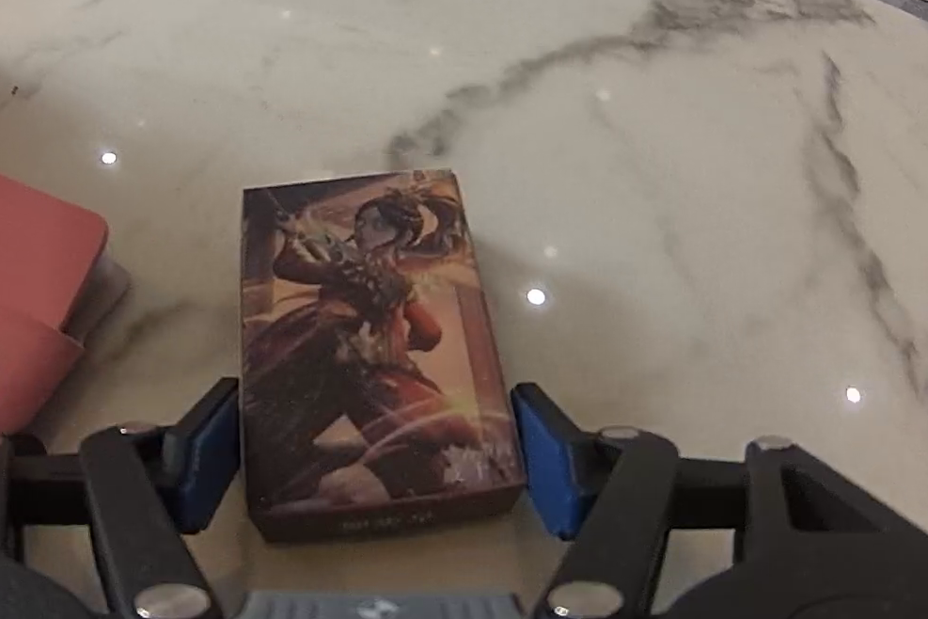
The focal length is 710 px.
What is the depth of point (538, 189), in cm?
21.0
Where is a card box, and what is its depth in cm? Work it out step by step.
Pixel: (380, 352)
Edges: (242, 368), (495, 343)
Apparent size = √((495 - 242)² + (368 - 343)²) = 254 px
Actual size ≈ 4.9 cm
Depth = focal length · actual size / apparent size = 710 · 4.9 / 254 = 13.7 cm
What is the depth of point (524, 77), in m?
0.243
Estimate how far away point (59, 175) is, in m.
0.221
